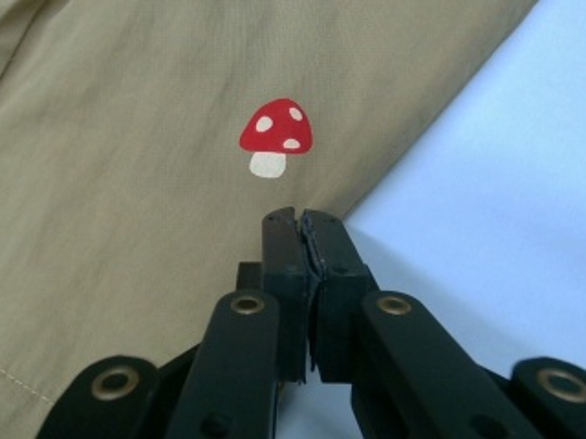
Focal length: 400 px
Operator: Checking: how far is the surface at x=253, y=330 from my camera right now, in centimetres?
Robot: 6.3
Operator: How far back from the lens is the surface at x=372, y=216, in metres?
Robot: 0.117
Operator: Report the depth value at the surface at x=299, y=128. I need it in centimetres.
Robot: 11.6
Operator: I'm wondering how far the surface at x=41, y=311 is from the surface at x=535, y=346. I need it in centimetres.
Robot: 12.7
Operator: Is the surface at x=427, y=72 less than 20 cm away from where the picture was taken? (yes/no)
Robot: Yes
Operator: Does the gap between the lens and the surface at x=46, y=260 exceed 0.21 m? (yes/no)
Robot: No
